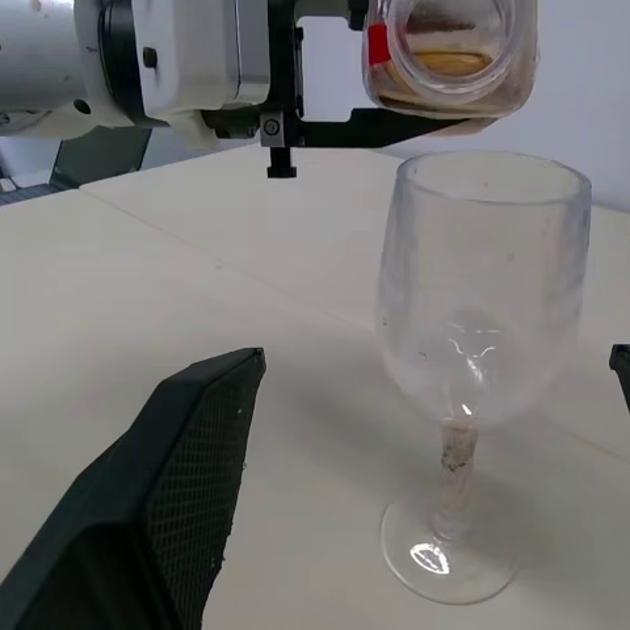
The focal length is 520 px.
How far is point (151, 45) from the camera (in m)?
0.165
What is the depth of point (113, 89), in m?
0.201
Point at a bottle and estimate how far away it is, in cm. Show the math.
Pixel: (488, 71)
Endpoints: (365, 61), (536, 61)
Size in pixels = 536 - 365 = 171 px
True size: about 5.8 cm
Depth = focal length * true size / size in pixels = 520 * 5.8 / 171 = 17.6 cm
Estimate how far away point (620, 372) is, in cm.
10.1
